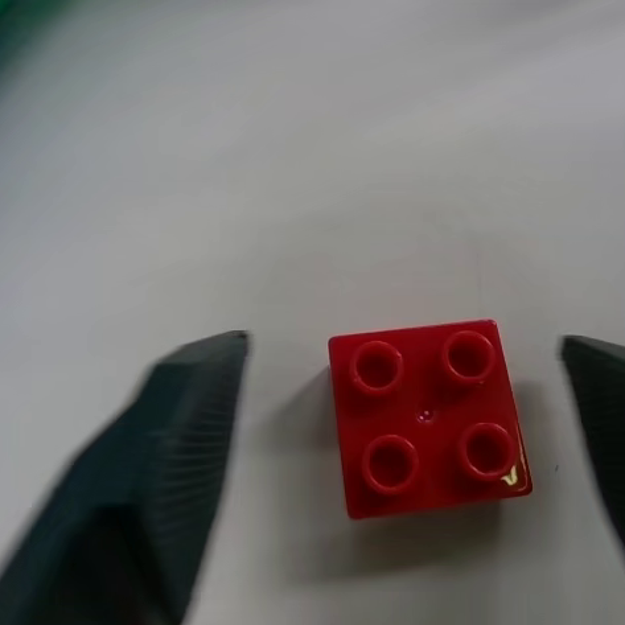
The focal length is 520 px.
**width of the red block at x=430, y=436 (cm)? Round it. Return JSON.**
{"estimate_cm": 3}

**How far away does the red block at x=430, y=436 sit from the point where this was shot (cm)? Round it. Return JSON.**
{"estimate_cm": 9}

